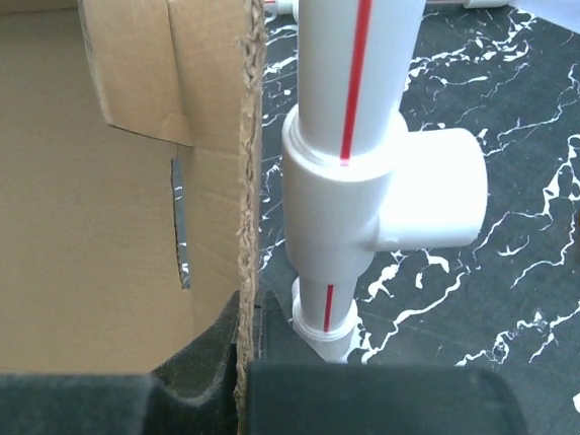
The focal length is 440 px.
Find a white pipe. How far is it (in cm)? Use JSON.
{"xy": [387, 185], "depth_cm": 11.8}
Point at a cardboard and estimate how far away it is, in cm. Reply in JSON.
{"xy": [14, 274], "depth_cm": 24.7}
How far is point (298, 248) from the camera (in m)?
0.150
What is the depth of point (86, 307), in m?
0.243
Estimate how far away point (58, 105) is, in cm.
21.8
